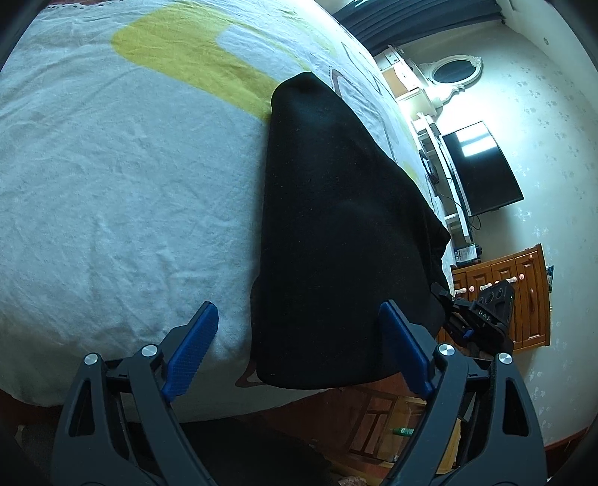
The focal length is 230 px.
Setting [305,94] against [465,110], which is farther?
[465,110]

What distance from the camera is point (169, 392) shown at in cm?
5.2

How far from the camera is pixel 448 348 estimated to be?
2.64 inches

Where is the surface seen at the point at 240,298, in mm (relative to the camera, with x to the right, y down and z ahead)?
(-29, 29, 112)

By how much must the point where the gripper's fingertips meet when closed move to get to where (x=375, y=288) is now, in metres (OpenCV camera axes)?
(0.050, -0.004, 0.010)

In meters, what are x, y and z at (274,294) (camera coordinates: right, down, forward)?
(-0.012, 0.026, 0.111)

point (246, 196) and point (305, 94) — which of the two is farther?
point (305, 94)

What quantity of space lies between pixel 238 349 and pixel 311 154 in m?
0.13

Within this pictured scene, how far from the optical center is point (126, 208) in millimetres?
77

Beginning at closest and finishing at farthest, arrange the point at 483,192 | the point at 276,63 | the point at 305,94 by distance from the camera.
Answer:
1. the point at 305,94
2. the point at 276,63
3. the point at 483,192

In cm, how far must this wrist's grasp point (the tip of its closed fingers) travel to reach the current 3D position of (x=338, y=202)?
6.8

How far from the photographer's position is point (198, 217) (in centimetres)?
10.4

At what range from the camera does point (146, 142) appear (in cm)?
8.8

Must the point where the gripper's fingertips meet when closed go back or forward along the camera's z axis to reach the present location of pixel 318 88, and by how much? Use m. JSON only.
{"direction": "forward", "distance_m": 0.058}

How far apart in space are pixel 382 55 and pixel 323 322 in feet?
10.73

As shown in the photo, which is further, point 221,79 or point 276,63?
point 276,63

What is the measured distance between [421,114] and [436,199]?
1.05m

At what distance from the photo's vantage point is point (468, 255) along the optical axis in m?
1.34

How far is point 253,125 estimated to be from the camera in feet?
0.49

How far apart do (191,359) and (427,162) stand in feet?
6.75

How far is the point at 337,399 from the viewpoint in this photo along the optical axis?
0.76 meters

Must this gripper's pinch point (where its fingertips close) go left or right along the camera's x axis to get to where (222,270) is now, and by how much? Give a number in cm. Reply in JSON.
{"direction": "left", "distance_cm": 3.7}

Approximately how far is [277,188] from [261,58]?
0.18 metres

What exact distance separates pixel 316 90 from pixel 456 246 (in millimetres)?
1775

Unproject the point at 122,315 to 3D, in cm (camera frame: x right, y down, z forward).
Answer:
(-6.8, 2.9, 6.6)

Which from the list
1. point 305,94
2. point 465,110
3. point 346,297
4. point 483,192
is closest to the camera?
point 346,297

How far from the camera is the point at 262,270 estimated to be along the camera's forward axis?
0.12m
